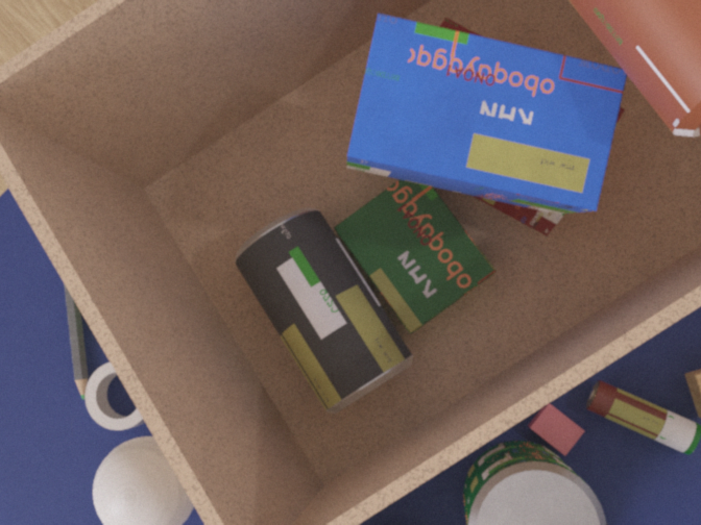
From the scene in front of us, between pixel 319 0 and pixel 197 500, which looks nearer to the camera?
pixel 197 500

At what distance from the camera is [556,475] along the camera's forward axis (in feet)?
1.454

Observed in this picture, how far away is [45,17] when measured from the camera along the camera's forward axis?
5.160 ft

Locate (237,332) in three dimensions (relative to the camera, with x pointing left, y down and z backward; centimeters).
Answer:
(7.9, 4.9, -57.9)

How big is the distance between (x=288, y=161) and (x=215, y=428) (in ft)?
0.758

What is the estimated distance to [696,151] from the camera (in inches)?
21.93

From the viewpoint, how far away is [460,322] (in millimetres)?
563

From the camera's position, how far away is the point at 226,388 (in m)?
0.483

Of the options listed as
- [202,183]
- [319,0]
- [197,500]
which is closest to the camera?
[197,500]

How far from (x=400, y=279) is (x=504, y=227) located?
84mm

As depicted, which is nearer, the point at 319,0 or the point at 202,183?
the point at 319,0

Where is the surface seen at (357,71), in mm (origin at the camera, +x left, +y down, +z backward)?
(-5, -136, -588)

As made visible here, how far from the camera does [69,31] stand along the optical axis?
38.1 centimetres

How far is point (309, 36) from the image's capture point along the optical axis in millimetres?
527

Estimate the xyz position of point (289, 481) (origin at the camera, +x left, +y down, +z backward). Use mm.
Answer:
(36, 129, -486)

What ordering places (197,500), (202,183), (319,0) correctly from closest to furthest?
(197,500)
(319,0)
(202,183)

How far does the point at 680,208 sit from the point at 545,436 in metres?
0.179

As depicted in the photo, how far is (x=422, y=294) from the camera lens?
1.777ft

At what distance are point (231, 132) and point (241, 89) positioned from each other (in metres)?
0.060

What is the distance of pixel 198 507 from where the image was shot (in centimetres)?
35.2

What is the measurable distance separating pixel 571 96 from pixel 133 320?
24.1cm

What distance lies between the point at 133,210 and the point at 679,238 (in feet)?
1.186
